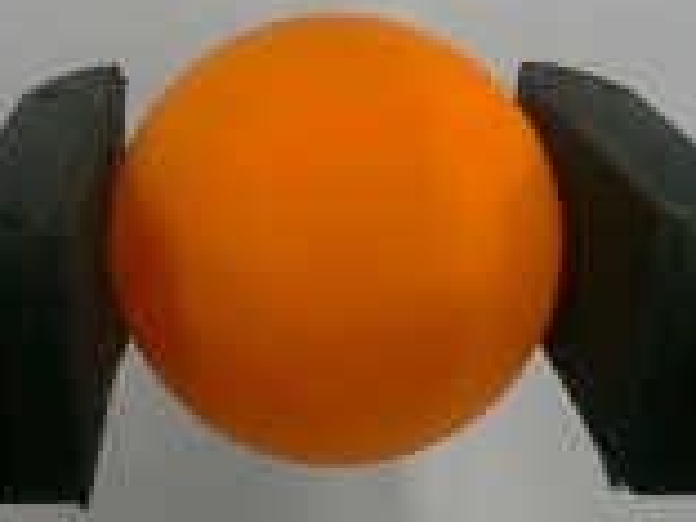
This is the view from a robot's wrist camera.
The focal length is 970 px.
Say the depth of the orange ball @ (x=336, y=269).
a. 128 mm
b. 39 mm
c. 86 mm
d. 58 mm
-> c
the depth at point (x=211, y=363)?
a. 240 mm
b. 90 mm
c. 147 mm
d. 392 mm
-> b
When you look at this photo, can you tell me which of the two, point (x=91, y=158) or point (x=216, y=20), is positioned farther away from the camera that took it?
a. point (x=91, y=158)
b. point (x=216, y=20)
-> b
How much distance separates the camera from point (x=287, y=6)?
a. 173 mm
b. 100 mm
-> a
